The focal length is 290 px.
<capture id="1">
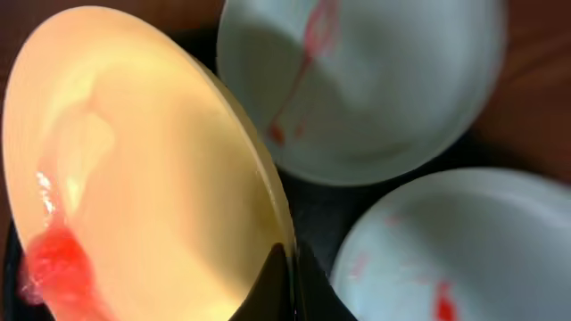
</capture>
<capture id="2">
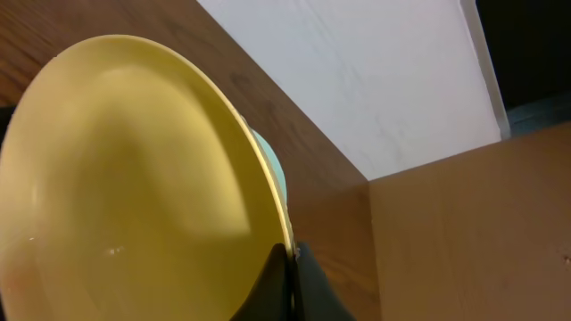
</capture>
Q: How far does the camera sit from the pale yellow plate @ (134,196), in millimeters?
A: about 142 mm
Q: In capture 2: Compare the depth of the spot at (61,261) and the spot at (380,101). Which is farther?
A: the spot at (380,101)
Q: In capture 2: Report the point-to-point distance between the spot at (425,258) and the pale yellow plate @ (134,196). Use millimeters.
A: about 737 mm
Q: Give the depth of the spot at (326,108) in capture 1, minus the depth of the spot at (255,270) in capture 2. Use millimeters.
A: 124 mm
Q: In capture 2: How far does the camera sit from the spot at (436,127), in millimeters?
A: about 717 mm
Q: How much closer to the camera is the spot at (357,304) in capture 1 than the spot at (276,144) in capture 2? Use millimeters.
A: 344 mm
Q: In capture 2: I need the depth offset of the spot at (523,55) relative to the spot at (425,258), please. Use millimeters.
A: about -121 mm
